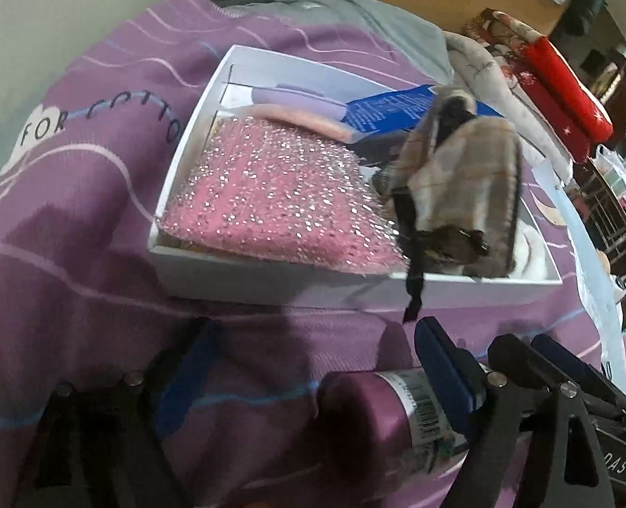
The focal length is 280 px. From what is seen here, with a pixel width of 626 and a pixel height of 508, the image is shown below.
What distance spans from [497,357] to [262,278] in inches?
4.49

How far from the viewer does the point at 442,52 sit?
0.595 meters

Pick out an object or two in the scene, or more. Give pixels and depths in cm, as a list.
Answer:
- plaid pouch (460, 188): 8.2 cm
- pink sequinned cloth (272, 188): 9.5 cm

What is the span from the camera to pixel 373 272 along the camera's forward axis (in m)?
0.092

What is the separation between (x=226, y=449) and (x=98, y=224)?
0.289 feet

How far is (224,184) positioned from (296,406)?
3.29 inches

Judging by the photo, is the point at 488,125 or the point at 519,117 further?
the point at 519,117

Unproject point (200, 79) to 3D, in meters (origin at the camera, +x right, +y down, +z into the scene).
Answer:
(-0.078, -0.120, 0.155)

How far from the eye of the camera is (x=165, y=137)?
0.104m

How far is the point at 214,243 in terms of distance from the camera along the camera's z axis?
0.078 meters

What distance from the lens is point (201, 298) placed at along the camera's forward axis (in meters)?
0.100

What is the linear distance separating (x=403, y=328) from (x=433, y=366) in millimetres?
36

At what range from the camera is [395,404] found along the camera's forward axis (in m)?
0.076

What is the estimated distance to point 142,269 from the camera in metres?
0.093

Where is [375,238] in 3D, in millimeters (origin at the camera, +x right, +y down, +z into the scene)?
(21, -5, 94)

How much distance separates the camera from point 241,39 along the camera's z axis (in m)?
0.184

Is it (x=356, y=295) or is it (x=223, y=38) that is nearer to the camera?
(x=356, y=295)

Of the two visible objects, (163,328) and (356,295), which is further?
(356,295)
